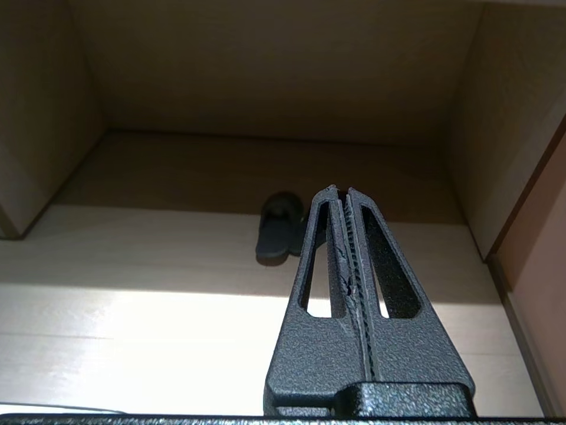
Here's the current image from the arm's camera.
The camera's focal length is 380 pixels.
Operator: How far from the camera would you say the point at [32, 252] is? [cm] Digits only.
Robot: 96.0
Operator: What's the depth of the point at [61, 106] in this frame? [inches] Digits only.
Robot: 43.2
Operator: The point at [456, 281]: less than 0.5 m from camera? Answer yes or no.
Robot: no
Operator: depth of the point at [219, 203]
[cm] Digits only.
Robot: 108.4
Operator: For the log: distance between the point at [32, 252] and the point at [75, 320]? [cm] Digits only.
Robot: 25.3
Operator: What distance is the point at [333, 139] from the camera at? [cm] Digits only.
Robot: 130.4
